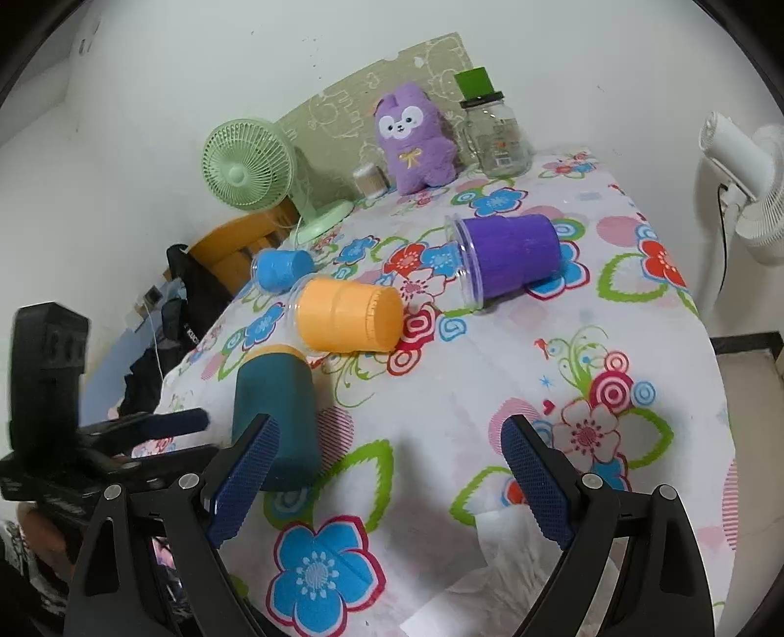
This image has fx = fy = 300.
Pick the purple cup at (x=504, y=257) as your reference: is the orange cup at (x=348, y=319) to the left or to the right in the frame?
A) right
B) left
-> B
Would the orange cup at (x=348, y=319) turn out too wide for fingers spreading to 0.08 m?
A) No
B) Yes
-> A
